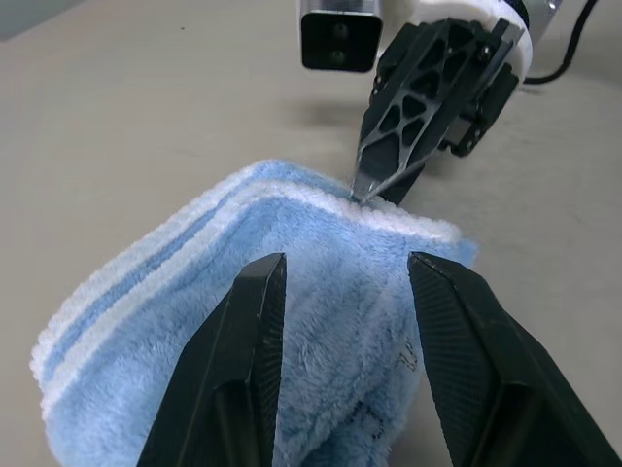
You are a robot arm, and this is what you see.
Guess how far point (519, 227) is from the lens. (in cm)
21.0 cm
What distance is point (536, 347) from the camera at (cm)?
6.6 cm
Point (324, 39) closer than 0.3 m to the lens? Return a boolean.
true
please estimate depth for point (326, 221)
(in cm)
17.2 cm
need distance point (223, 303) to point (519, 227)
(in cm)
18.9 cm
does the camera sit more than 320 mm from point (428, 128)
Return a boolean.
false
